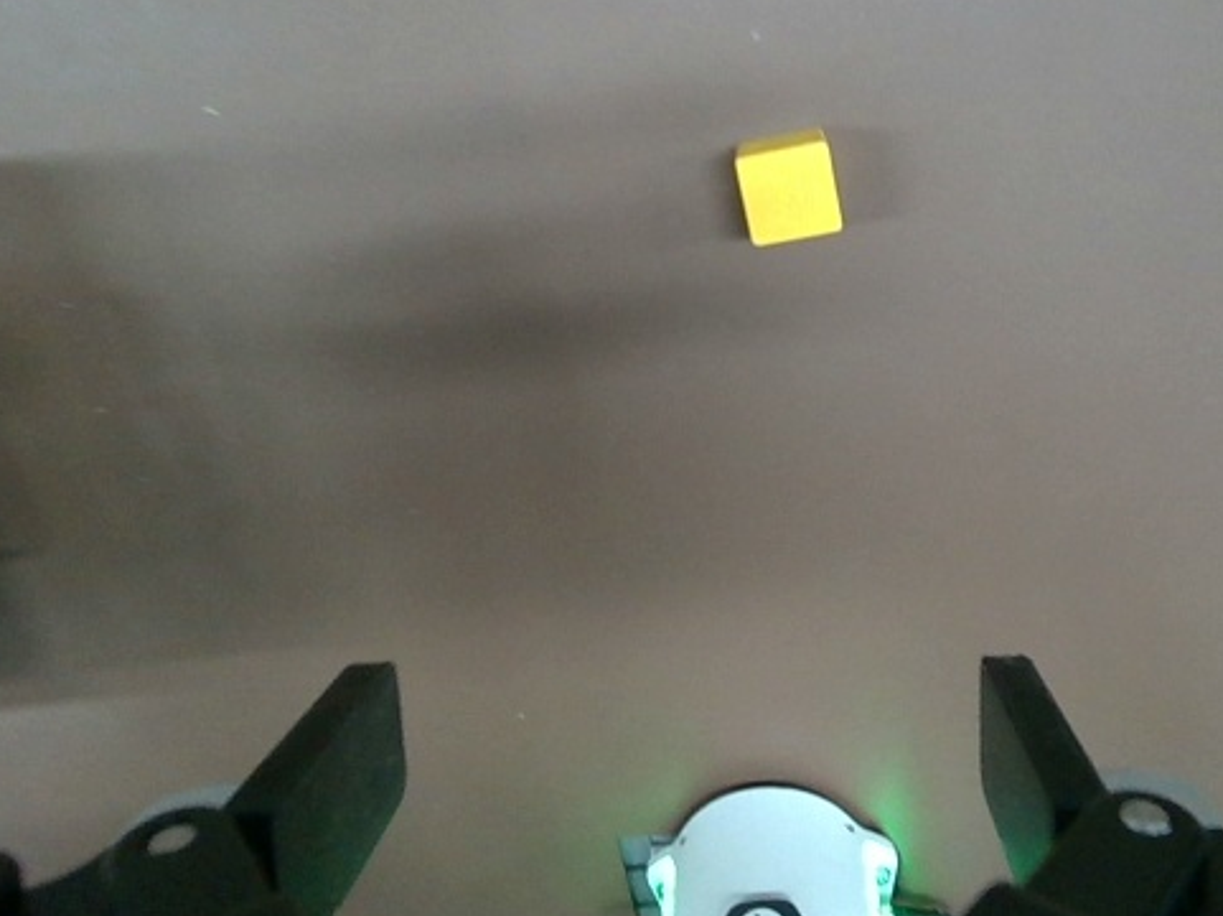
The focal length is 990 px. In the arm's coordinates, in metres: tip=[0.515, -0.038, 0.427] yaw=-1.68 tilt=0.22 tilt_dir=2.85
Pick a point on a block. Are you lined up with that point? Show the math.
Block: at (786, 171)
Spot straight below the gripper: (757, 192)
Offset right in the image ≈ 0.016 m
Offset up in the image ≈ 0.012 m
Image right, in the arm's axes = (cos(yaw), sin(yaw)) = (cos(-1.68), sin(-1.68)) = (-0.109, -0.994)
Image up, in the arm's axes = (-sin(yaw), cos(yaw)) = (0.994, -0.109)
Move = offset right × image right + offset up × image up = 0.016 × (-0.109, -0.994) + 0.012 × (0.994, -0.109) = (0.010, -0.017) m
New position = tip + move = (0.515, -0.038) + (0.010, -0.017) = (0.525, -0.055) m
Distance to move = √(0.010² + (-0.017)²) = 0.01972 m
Lined up (within 0.02 m)? 0.01972 < 0.02, so yes
